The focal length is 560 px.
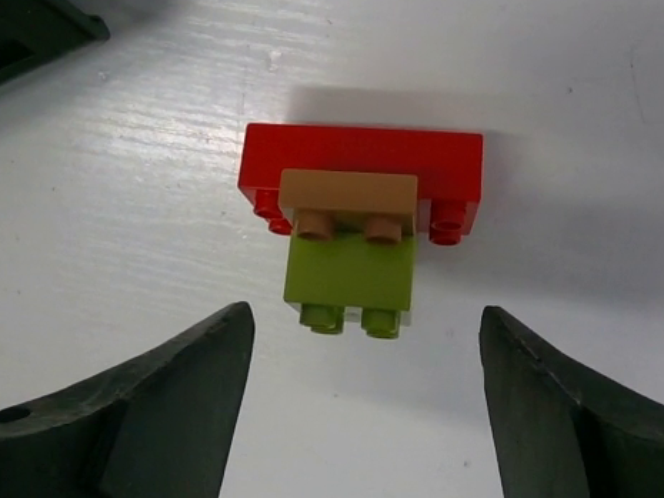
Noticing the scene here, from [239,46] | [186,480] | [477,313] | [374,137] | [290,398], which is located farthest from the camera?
[290,398]

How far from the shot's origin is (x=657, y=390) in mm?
191

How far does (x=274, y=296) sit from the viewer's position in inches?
7.98

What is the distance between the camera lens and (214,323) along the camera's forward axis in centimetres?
13.0

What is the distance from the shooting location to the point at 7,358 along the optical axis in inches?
9.36

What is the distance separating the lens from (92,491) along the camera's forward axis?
0.245 feet

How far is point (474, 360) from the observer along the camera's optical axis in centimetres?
19.9

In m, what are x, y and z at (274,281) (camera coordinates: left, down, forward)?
(0.020, 0.012, 0.200)

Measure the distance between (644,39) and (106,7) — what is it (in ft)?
0.508

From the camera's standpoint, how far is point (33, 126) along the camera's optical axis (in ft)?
0.628

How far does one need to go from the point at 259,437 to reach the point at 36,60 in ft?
0.518

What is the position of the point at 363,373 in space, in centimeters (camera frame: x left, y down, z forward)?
(-1.2, 4.7, 21.0)

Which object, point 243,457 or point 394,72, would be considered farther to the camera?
point 243,457

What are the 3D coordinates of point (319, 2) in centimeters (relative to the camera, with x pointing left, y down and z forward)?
(0.3, -7.0, 15.9)

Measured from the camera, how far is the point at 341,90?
168 mm

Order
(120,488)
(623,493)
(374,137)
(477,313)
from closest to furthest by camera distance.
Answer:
(623,493), (120,488), (374,137), (477,313)

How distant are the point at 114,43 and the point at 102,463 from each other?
0.452ft

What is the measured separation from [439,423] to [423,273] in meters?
0.066

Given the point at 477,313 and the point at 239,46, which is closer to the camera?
the point at 239,46

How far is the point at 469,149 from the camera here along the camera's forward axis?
14.4 cm

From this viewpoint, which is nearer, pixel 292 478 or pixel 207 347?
pixel 207 347

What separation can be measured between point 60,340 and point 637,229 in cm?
21.5

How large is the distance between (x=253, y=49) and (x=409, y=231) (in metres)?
0.075
